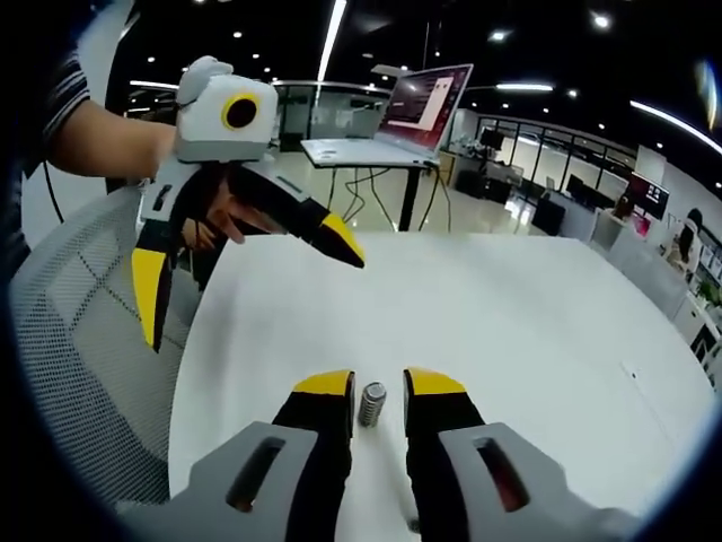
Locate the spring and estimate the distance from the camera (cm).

(371,402), 14 cm

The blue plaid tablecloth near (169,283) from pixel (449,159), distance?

I don't see any blue plaid tablecloth in this image.

